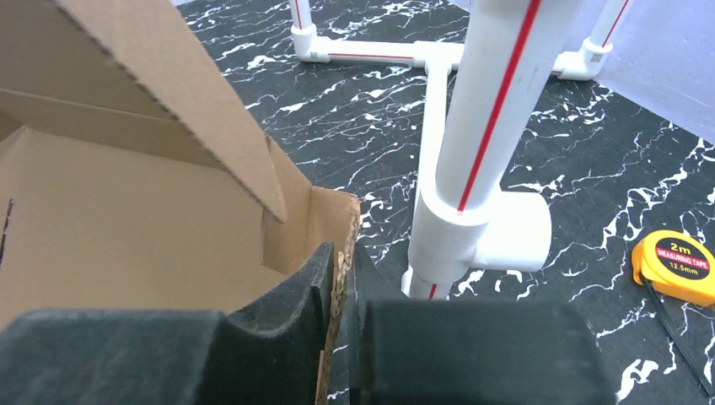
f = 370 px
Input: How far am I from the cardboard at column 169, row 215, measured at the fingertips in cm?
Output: roughly 12.6cm
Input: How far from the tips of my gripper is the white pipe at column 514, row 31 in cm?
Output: roughly 9.8cm
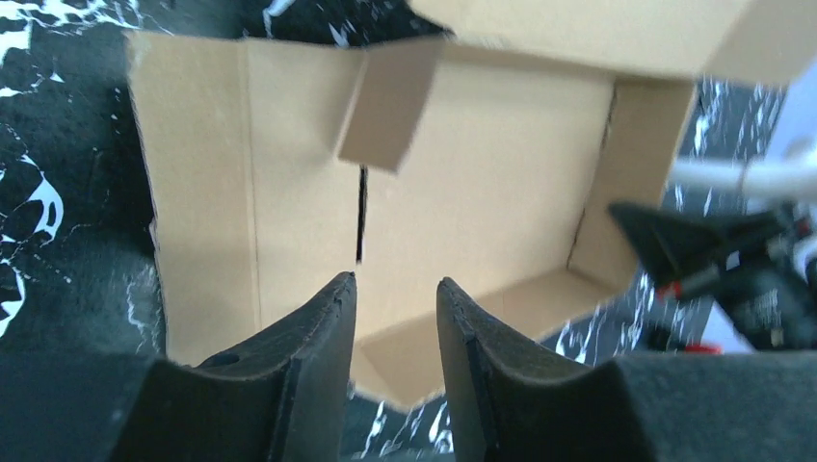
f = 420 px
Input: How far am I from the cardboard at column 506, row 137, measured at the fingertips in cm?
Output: roughly 20.2cm
